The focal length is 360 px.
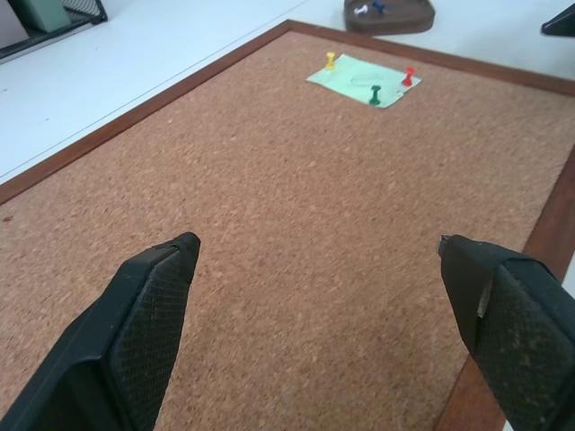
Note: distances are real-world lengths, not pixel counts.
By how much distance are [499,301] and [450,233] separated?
10.9 centimetres

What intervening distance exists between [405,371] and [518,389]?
2.88 inches

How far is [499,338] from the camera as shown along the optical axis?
0.070m

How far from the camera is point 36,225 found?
0.205 m

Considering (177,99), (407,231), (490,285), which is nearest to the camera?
(490,285)

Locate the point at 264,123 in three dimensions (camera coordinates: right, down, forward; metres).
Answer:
(-0.017, -0.067, 0.249)

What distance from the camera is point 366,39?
0.319m

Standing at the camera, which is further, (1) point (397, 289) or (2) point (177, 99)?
(2) point (177, 99)

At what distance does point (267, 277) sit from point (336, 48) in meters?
0.245

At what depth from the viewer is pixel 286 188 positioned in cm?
20.4

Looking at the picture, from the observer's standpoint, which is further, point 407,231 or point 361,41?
point 361,41

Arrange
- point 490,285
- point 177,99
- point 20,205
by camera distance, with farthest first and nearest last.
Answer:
point 177,99, point 20,205, point 490,285

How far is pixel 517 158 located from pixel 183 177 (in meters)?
0.199

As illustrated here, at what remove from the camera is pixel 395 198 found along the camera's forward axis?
19.1 centimetres

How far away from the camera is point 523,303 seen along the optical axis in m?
0.063

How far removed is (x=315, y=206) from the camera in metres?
0.193

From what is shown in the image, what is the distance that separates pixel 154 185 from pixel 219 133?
0.060 meters

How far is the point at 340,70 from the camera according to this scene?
0.289m

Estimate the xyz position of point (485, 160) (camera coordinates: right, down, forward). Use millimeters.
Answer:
(114, -34, 204)

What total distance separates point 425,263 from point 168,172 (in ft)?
0.524

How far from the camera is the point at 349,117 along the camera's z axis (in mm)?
245

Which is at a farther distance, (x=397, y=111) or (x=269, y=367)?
(x=397, y=111)

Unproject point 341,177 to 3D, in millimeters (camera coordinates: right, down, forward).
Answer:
(31, -24, 206)
